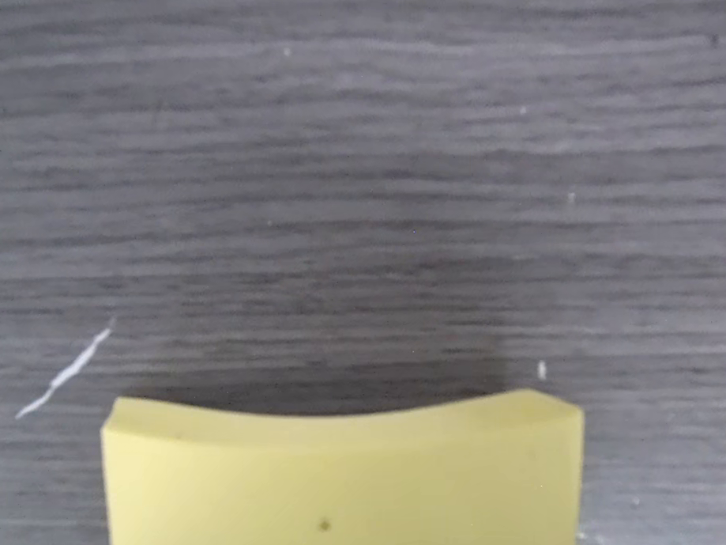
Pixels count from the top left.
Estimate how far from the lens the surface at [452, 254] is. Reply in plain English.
Roughly 89 millimetres.
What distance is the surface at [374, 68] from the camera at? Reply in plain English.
87 millimetres, roughly.
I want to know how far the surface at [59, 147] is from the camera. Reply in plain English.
Depth: 86 millimetres.
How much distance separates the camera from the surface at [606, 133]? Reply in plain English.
Its depth is about 89 millimetres.
